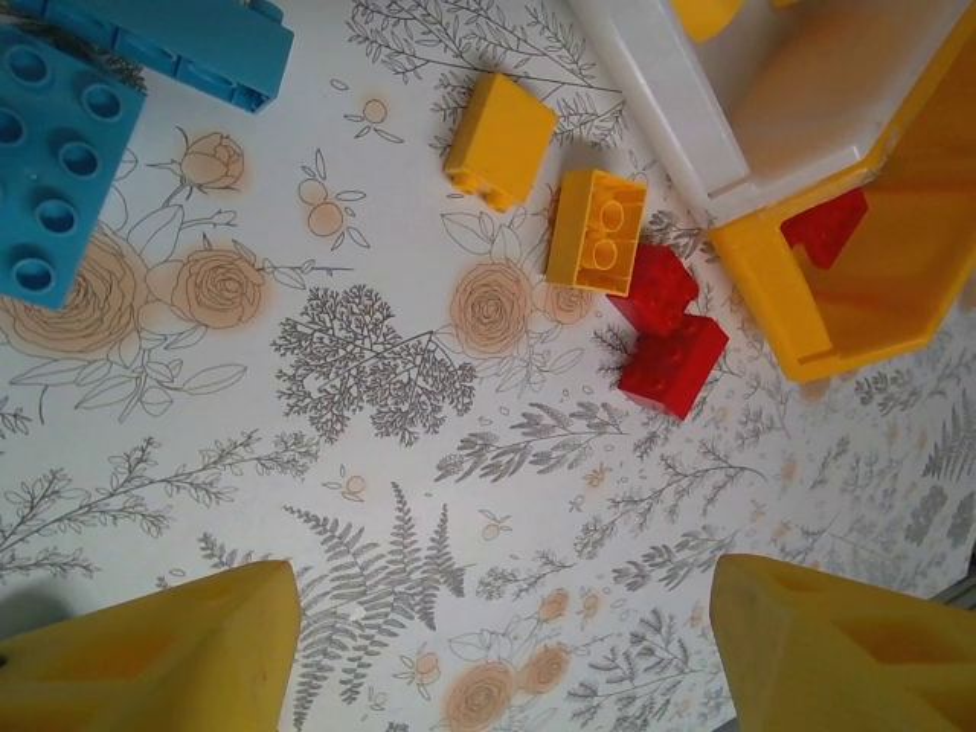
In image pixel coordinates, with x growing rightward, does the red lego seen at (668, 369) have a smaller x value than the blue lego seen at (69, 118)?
No
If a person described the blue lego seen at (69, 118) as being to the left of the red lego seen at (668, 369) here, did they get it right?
Yes
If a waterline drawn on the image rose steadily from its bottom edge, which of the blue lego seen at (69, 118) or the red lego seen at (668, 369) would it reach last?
The blue lego
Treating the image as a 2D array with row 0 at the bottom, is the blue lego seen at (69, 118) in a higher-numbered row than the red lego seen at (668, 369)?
Yes
